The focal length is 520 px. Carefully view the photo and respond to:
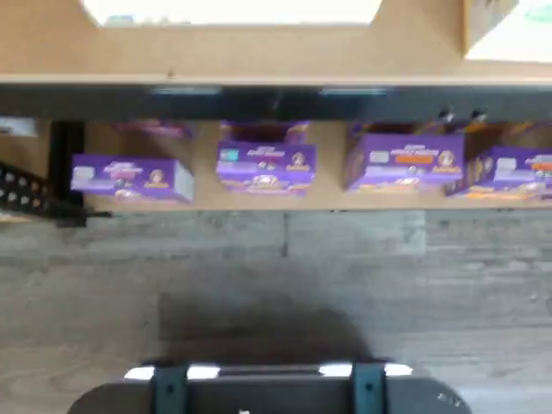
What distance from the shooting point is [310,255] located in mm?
997

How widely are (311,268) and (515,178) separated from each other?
1.319ft

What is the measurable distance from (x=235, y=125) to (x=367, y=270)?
390mm

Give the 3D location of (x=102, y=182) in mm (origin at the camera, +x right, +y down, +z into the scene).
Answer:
(-250, -47, 719)

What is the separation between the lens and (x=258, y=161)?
72.8cm

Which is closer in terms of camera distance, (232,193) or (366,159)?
(366,159)

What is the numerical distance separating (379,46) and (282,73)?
5.3cm

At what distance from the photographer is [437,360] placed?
0.98m

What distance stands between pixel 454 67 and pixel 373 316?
0.77 metres

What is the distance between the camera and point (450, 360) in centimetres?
98.3

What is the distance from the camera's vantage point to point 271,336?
98.2 centimetres

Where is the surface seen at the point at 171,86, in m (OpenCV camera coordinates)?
(-0.061, -0.070, 0.282)

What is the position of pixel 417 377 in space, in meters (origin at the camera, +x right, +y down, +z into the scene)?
(0.168, 0.201, 0.654)

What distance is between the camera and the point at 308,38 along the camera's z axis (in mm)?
274

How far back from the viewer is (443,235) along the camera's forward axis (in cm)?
100.3

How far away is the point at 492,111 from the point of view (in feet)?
1.07

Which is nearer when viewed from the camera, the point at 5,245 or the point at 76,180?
the point at 76,180

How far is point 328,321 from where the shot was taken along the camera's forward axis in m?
0.99

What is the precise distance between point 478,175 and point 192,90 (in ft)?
2.03

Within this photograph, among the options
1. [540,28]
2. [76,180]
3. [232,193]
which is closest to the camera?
[540,28]

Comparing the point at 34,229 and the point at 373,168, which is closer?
the point at 373,168

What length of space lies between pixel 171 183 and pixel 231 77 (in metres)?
0.47

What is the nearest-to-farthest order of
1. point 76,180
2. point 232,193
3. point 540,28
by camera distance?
point 540,28 → point 76,180 → point 232,193
